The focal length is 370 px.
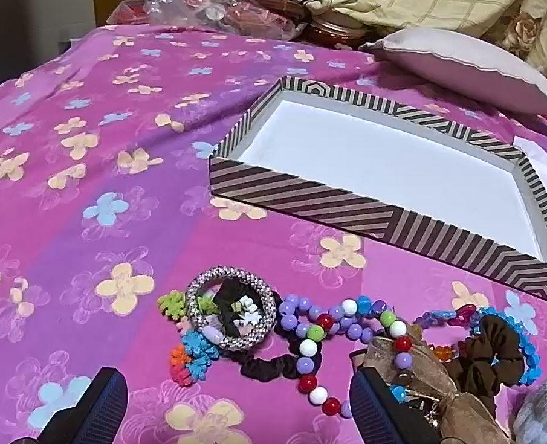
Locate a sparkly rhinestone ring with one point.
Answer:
[233, 314]

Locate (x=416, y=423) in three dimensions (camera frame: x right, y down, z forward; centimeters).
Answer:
(3.6, 4.7, 7.5)

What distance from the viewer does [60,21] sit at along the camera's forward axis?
1245 mm

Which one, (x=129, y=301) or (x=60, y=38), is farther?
(x=60, y=38)

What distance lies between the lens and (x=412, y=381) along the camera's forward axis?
177mm

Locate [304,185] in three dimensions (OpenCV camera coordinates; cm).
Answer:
(2.3, -2.7, 27.6)

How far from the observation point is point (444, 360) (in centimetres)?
20.8

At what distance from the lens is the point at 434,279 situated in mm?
265

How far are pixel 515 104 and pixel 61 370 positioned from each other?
0.770 meters

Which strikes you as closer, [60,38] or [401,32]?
[401,32]

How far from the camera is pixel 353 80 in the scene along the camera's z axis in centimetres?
58.3

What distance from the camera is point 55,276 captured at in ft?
0.747

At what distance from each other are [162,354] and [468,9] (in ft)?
3.379

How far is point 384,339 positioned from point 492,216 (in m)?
0.234

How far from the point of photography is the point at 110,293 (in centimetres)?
22.2

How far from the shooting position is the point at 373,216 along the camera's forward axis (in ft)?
0.895

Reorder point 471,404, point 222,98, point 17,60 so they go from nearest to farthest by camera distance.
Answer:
point 471,404, point 222,98, point 17,60

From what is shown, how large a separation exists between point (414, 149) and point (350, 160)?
0.331 ft
